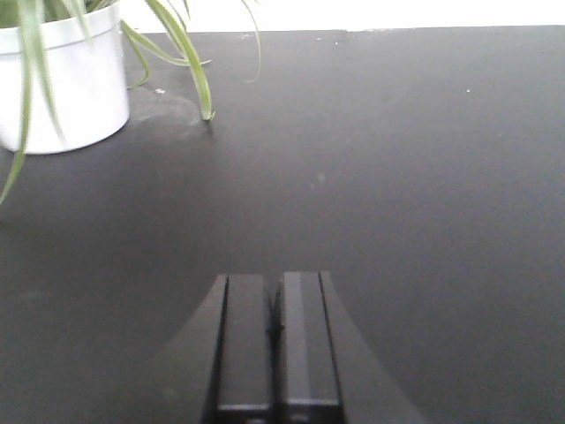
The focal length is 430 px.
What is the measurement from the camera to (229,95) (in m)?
0.559

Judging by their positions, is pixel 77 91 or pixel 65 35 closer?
pixel 65 35

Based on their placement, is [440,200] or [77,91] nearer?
[440,200]

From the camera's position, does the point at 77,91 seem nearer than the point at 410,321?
No

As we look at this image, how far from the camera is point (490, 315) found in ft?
0.872

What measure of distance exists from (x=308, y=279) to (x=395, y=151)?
344 millimetres

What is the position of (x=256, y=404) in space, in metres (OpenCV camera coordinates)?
(-0.003, 0.037, 0.077)

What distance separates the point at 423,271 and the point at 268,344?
231 mm

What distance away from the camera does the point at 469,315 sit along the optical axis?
266 millimetres

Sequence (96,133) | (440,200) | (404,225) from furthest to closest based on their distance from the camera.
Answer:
(96,133) → (440,200) → (404,225)

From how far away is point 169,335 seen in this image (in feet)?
0.866

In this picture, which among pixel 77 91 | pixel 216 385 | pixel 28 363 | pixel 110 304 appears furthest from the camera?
pixel 77 91

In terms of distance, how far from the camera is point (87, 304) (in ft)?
0.937

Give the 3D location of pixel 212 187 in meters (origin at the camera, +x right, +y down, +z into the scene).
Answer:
(-0.054, -0.005, 0.391)

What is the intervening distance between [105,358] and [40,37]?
0.224 meters

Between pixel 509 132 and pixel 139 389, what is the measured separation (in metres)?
0.474

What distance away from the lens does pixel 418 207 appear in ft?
1.170

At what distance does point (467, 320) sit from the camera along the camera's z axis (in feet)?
0.864

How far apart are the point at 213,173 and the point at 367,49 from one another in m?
0.406

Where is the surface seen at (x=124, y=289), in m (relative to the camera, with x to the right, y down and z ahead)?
(-0.099, 0.065, 0.295)

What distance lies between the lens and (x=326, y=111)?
1.676ft

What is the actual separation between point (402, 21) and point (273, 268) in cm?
66.0

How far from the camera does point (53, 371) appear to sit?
0.809ft
